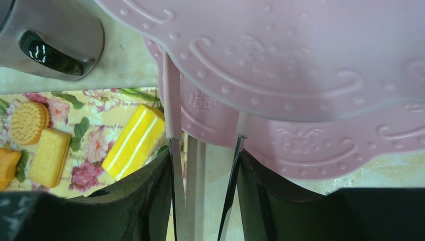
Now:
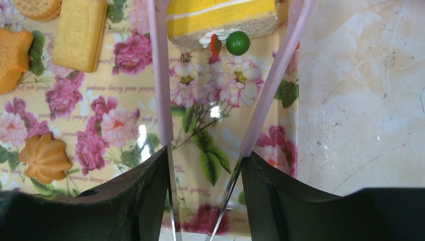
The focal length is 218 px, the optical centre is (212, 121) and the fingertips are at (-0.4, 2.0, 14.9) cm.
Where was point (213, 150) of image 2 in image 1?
out of view
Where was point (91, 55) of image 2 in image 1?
[54, 176]
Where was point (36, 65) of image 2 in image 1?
[21, 174]
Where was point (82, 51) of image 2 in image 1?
[48, 173]
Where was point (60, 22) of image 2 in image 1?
[37, 150]
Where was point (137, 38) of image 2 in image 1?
[87, 165]
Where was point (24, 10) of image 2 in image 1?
[16, 139]
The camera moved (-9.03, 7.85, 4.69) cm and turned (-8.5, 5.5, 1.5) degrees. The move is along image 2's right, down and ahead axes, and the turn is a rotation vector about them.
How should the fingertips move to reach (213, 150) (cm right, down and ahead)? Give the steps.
Match in image 1: out of view, so can't triangulate
Estimated depth ≈ 15.8 cm
Right of the camera = (x − centre x) × depth / focal length = (213 − 212) × 15.8 / 218 = 0.1 cm
Down from the camera = (y − centre y) × depth / focal length = (150 − 121) × 15.8 / 218 = 2.1 cm
From the fingertips = (right, down, depth) − fingertips = (0.1, 2.1, 15.8) − (-0.4, 2.0, 14.9) = (0.5, 0.1, 0.9) cm
Between the fingers? maybe
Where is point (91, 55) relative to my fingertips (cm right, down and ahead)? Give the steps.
Match in image 1: (54, 176)
Lens distortion: small
Without the rotation = (54, 176) rotated by (8.5, -5.5, -1.5) degrees = (26, 150)
Parallax in y = 150 − 55 = 95 px
Pixels from centre = 150 − 121 = 29 px
Depth = (focal length × move down − pixels from centre × move ahead) / parallax = (218 × 7.85 − 29 × 4.69) / 95 = (1711.3 − 136.01) / 95 = 1575.29 / 95 = 16.6 cm
Right of the camera ≈ -9.4 cm
Down from the camera ≈ -5.1 cm
From the fingertips = (right, down, depth) − fingertips = (-9.4, -5.1, 16.6) − (-0.4, 2.0, 14.9) = (-9.0, -7.1, 1.7) cm
Between the fingers? no
